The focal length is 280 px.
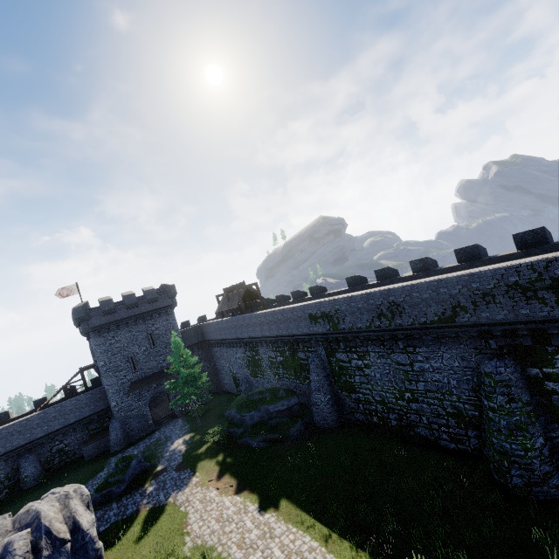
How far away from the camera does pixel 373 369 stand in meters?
20.0

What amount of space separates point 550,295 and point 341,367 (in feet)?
46.0

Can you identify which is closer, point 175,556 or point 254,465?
point 175,556

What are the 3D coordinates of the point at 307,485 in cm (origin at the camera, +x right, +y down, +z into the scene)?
(171, 1282, 1742)

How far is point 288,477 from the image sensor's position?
18656 mm

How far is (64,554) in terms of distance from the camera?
35.7 feet

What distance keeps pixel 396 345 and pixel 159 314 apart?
30.7m

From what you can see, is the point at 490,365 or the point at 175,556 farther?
the point at 175,556

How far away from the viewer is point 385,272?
21.7 metres

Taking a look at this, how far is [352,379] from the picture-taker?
860 inches

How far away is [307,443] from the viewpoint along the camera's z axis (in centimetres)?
2172

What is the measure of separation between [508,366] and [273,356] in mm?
20515

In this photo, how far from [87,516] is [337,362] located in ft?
56.2

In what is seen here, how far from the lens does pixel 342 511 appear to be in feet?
48.5

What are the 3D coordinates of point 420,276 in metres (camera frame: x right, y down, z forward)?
(9.83, -0.21, 19.47)

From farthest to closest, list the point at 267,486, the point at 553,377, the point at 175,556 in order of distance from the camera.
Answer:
the point at 267,486 > the point at 175,556 > the point at 553,377

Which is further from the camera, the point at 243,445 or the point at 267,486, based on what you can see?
the point at 243,445

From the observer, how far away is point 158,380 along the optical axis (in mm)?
35531

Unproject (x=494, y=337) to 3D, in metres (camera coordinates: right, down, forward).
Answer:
(10.68, 2.88, 13.87)

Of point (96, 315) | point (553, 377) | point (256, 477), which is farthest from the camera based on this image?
point (96, 315)

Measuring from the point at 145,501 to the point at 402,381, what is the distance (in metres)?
20.5

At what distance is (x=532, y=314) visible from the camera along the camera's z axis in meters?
12.2

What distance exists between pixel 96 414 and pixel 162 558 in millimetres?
25206
